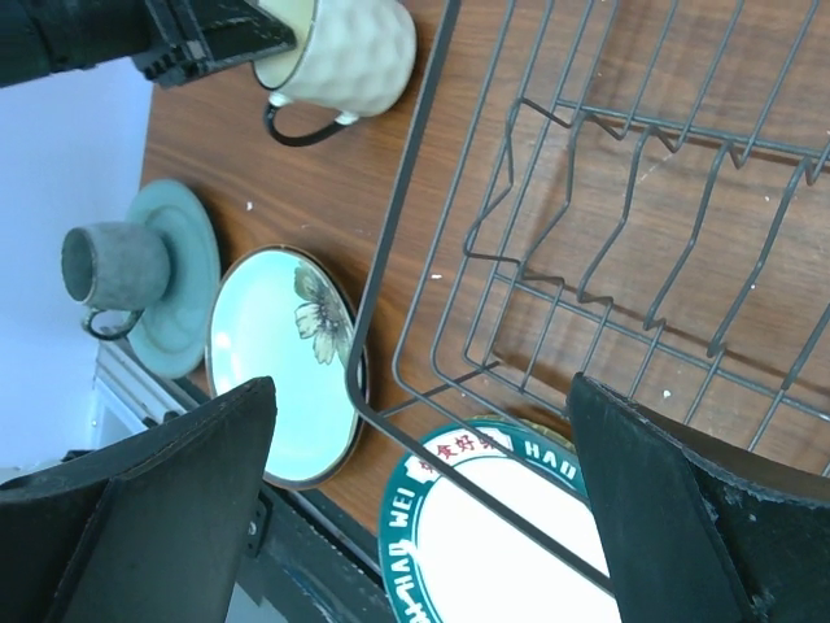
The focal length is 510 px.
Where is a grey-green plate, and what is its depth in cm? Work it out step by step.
Pixel: (169, 338)
Edge pixels: (171, 180), (176, 376)
Size in the image = sqrt((176 - 171)^2 + (376 - 180)^2) = 196 px
Actual size ≈ 21.4 cm
Distance = focal length * actual size / size in the image = 510 * 21.4 / 196 = 55.7 cm
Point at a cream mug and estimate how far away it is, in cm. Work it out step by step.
Pixel: (350, 64)
Edge pixels: (254, 73), (411, 73)
Size in the image = 411 - 254 = 157 px
Actual size ≈ 11.3 cm
Distance = focal length * actual size / size in the image = 510 * 11.3 / 157 = 36.7 cm
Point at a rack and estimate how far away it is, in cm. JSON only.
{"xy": [650, 139], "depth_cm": 28.9}
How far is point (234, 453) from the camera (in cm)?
11.3
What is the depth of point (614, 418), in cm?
11.0
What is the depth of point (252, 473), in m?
0.125
